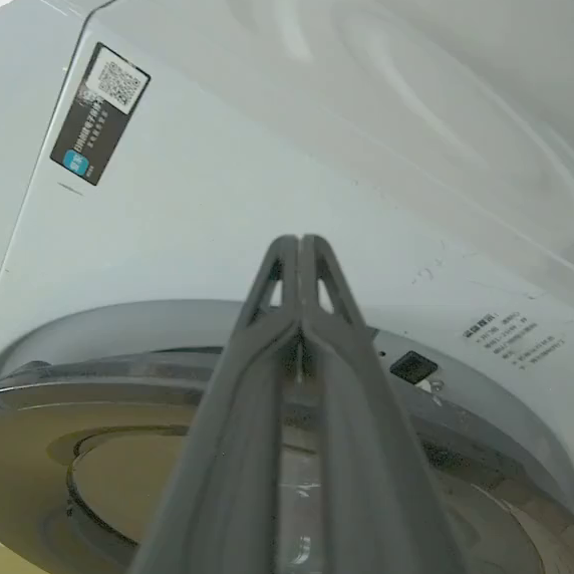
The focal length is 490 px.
Hey, can you tell me if the QR sticker seen at (99, 113) is wider than 1 centimeter? (Y/N)
Answer:
Y
Please say which way the QR sticker seen at (99, 113) must be moved horizontally for it to be centred in this photo.
Answer:
right
